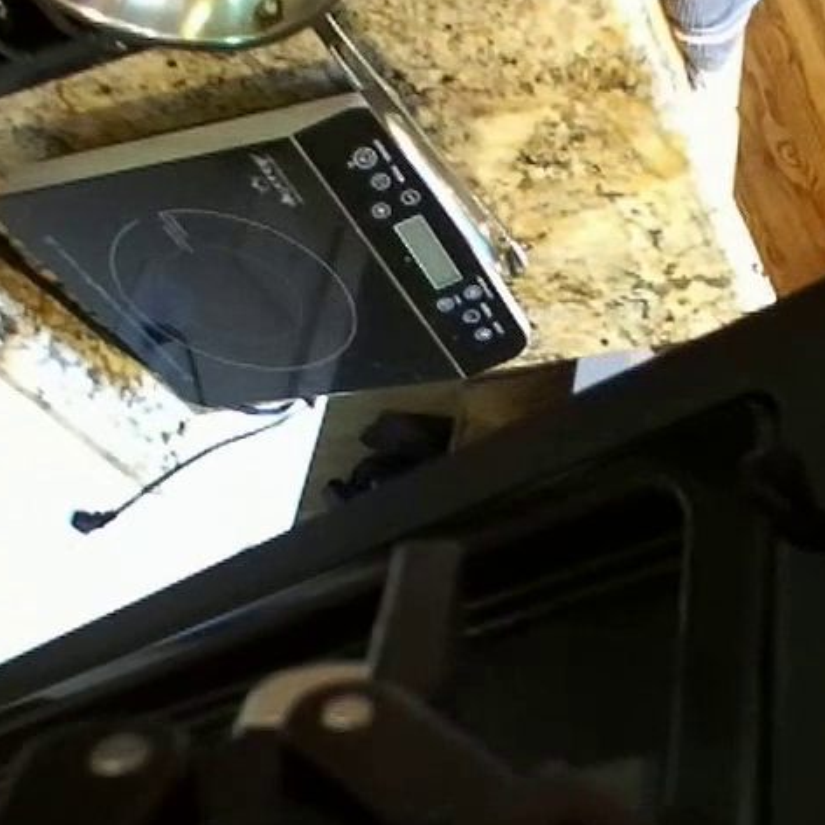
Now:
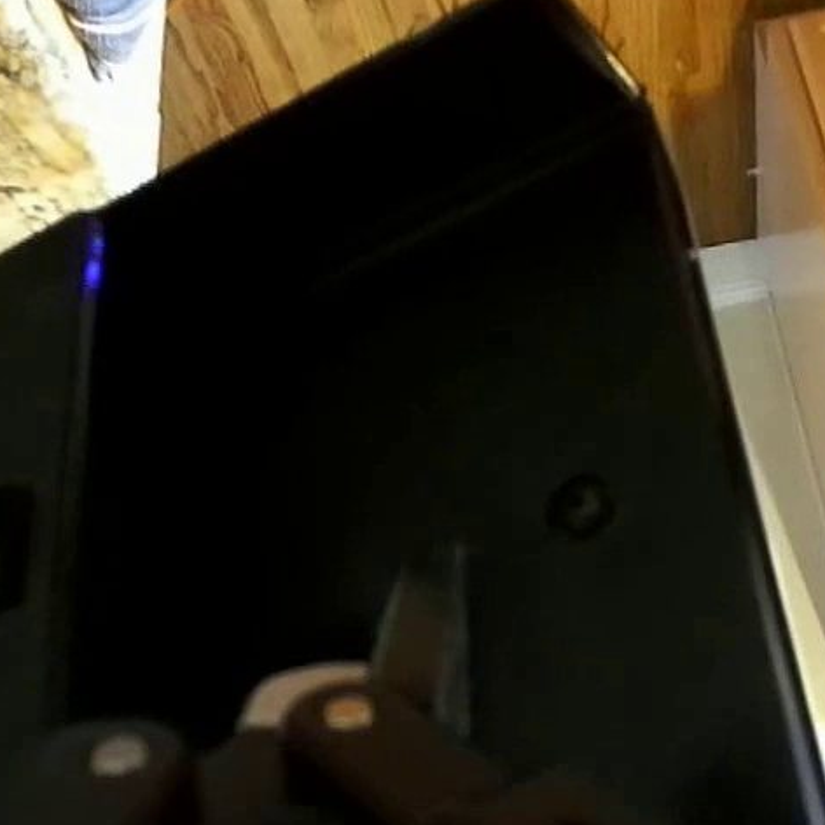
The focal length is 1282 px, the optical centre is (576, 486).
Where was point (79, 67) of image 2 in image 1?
[681, 77]
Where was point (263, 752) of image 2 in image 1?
on the gripper
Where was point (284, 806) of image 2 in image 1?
on the gripper
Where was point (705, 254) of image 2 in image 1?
out of view
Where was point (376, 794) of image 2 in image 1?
on the gripper
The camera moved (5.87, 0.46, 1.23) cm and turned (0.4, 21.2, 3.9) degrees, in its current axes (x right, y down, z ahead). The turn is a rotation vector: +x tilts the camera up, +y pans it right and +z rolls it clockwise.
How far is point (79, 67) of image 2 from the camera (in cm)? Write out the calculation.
Match in image 1: (681, 77)
Lens distortion: small
Without the rotation = (681, 77) rotated by (-0.4, -21.2, -3.9) degrees = (167, 80)
Shift in x = 167 - 79 = 88 px
Pixels from centre = 167 - 576 = -409 px
Depth = (focal length · move right - pixels from centre · move ahead) / shift = (1282 · 5.87 - (-409) · 1.23) / 88 = (7525.34 - (-503.07)) / 88 = 8028.41 / 88 = 91.2 cm
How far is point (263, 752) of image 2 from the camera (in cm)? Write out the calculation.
Match in image 1: it moves with the camera, so can't triangulate
Estimated depth ≈ 11.6 cm
